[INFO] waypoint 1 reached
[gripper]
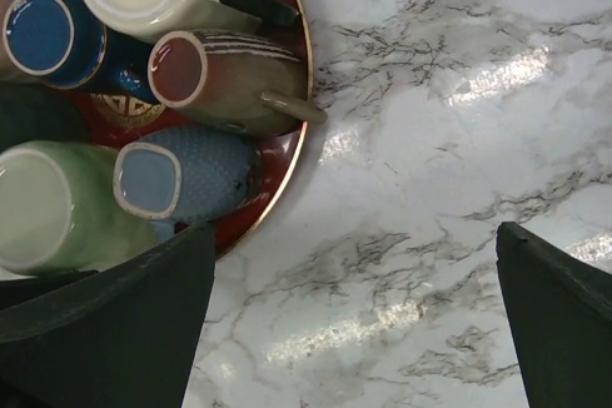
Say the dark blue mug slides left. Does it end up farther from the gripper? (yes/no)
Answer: Yes
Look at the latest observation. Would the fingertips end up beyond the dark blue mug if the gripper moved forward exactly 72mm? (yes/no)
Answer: No
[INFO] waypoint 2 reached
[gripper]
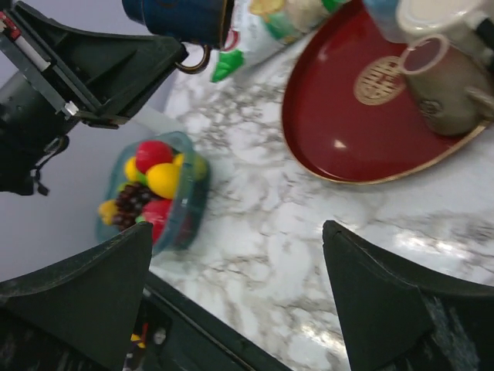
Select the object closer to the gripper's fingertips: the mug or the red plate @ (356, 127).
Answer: The mug
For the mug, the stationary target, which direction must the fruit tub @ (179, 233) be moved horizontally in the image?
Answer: Right
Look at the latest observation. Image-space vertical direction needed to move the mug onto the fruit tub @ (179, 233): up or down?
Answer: Down
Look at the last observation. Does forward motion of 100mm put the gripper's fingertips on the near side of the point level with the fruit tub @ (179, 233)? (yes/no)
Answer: Yes
